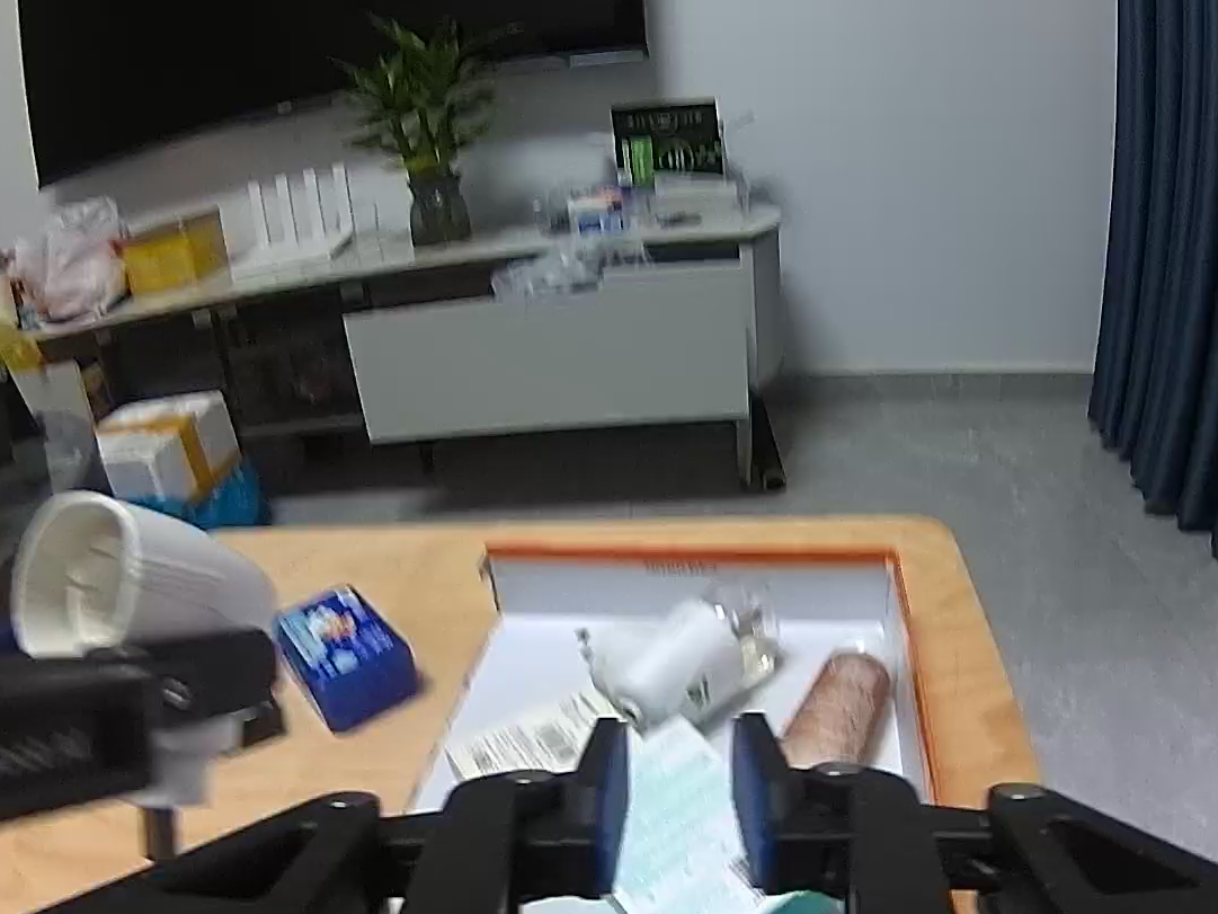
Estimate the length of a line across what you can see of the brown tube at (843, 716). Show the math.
True size ≈ 3.6 cm
Edges: (805, 696), (874, 732)
Size in pixels = √((874 - 805)² + (732 - 696)²) = 78 px
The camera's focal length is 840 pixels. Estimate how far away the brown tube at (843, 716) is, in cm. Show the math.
Depth = focal length × true size / size in pixels = 840 × 3.6 / 78 = 38.8 cm
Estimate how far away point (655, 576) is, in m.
0.464
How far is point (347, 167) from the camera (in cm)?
146.4
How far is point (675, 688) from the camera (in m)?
0.368
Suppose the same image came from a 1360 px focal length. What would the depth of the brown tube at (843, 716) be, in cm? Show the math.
Depth = focal length × true size / size in pixels = 1360 × 3.6 / 78 = 62.8 cm
